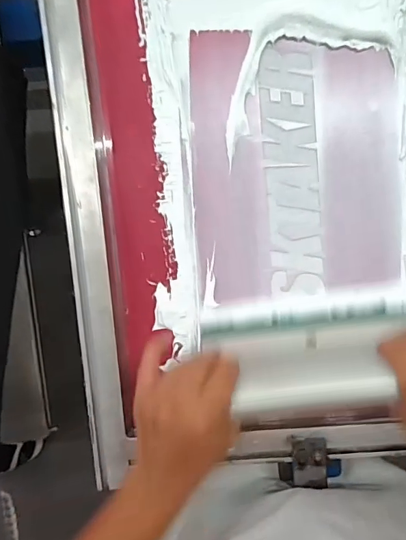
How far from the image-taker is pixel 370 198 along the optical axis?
1.429 ft

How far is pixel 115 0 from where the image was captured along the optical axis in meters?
0.466

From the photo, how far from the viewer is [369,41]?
1.364ft

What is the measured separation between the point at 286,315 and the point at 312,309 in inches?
1.17

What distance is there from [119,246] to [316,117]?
0.257 metres

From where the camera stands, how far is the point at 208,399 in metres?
0.345

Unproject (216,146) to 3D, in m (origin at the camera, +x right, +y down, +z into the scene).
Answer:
(0.019, -0.134, 0.461)

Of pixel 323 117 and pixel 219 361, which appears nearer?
pixel 219 361

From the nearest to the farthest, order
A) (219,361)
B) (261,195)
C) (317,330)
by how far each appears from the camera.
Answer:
(219,361) → (317,330) → (261,195)

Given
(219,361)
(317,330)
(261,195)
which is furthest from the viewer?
(261,195)

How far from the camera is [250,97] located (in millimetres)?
450

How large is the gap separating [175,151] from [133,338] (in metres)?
0.213

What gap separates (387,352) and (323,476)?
0.186 metres

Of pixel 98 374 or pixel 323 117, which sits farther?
pixel 98 374

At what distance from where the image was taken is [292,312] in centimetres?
44.9

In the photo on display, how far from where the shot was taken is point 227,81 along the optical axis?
1.478ft

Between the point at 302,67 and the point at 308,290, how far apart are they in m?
0.239

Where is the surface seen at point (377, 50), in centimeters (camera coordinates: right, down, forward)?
(18.5, -23.0, 41.7)

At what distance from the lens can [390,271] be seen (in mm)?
436

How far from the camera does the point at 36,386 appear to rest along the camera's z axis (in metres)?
0.526

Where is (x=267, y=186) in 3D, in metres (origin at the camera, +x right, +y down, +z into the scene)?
(0.075, -0.092, 0.457)

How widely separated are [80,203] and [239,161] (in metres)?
0.173
